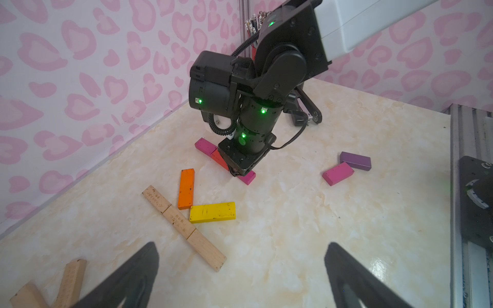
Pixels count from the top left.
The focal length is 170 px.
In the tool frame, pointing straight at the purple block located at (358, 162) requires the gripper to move down.
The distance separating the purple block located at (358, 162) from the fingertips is 39 cm.
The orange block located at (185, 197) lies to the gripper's left.
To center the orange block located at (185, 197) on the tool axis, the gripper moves 12 cm to the left and 16 cm down.
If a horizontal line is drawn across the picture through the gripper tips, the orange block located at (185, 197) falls above it.
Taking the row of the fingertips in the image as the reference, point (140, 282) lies below it.
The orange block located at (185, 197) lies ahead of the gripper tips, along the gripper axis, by 23 cm.
